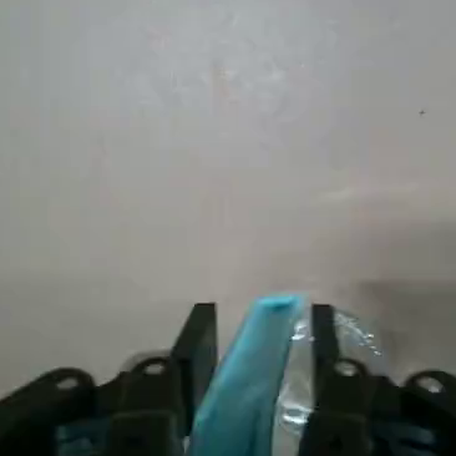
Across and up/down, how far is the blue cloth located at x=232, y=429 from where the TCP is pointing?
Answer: 0.7 centimeters to the left, 1.3 centimeters down
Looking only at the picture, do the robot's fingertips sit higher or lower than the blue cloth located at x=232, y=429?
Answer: higher
